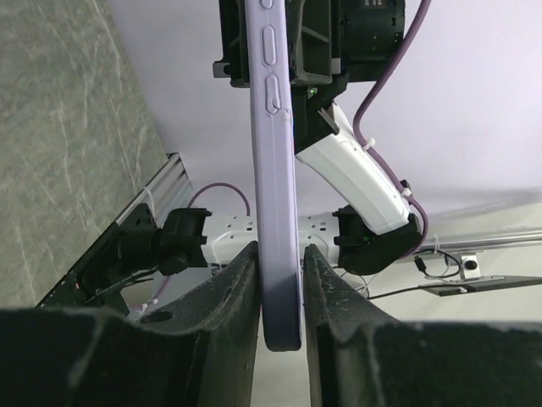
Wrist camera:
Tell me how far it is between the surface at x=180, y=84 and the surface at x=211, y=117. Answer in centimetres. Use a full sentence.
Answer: The 3D distance between the surface at x=180, y=84 and the surface at x=211, y=117 comes to 8.4 centimetres.
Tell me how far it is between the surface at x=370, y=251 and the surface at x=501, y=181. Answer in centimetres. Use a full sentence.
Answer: The 3D distance between the surface at x=370, y=251 and the surface at x=501, y=181 comes to 55.5 centimetres.
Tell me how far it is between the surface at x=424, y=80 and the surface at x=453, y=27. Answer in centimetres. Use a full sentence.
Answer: The 3D distance between the surface at x=424, y=80 and the surface at x=453, y=27 comes to 10.1 centimetres.
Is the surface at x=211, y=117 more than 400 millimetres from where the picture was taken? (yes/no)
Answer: Yes
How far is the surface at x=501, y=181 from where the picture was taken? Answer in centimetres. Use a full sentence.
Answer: Seen from the camera, the surface at x=501, y=181 lies at a depth of 82.1 centimetres.
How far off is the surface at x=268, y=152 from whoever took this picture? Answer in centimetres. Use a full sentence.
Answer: Seen from the camera, the surface at x=268, y=152 lies at a depth of 11.5 centimetres.
